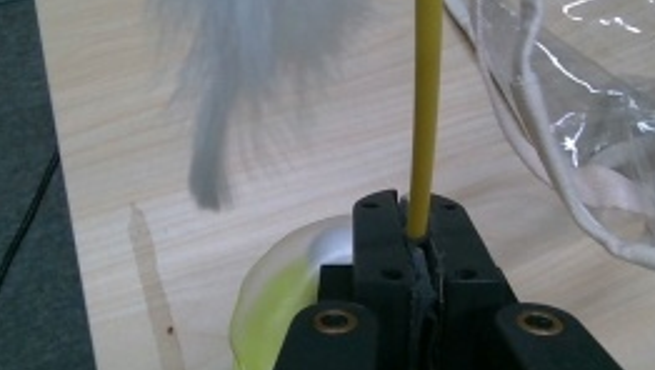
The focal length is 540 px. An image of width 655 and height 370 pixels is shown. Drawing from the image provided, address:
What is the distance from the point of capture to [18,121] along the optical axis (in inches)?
41.47

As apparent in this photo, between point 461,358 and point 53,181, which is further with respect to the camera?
point 53,181

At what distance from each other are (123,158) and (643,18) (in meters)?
0.305

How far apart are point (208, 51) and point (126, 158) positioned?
0.254ft

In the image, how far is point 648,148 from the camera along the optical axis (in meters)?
0.267

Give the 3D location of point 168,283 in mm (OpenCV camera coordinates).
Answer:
(-74, 47, 257)

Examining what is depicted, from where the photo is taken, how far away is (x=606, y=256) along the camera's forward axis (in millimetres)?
253

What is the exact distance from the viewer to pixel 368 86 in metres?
0.301

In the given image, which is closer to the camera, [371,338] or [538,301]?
[371,338]

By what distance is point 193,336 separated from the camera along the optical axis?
0.246m

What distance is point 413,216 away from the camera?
0.103m

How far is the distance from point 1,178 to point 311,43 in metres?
0.898

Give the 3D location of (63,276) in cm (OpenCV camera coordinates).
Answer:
(-43.6, 15.3, 91.7)

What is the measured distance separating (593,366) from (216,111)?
0.260 meters

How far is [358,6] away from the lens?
325 millimetres

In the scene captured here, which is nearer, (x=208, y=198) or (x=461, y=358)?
(x=461, y=358)

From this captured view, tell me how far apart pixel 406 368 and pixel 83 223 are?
229 millimetres

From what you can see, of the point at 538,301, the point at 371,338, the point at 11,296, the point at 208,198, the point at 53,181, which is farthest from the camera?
the point at 53,181

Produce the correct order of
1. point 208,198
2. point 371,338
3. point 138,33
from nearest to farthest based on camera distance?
point 371,338, point 208,198, point 138,33

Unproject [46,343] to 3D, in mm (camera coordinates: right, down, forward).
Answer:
(-444, 253, 870)

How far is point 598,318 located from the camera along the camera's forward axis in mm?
241

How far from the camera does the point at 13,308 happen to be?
89.7 centimetres

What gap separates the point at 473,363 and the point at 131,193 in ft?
0.761
